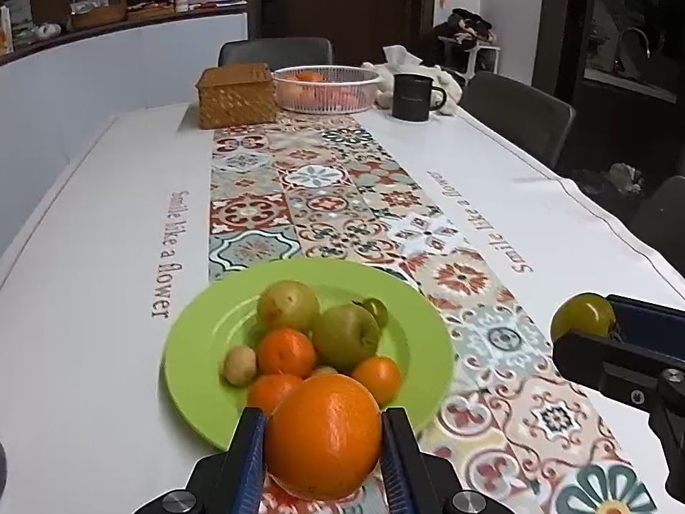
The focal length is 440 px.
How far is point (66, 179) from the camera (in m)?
0.665
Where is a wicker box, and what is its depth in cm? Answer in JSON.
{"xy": [238, 95], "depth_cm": 79.6}
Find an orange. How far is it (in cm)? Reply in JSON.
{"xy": [321, 437], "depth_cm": 10.7}
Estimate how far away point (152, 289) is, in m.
0.418
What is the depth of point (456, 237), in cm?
49.4
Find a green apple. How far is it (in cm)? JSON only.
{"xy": [346, 334], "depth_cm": 30.4}
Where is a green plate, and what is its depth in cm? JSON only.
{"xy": [218, 321], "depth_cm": 35.9}
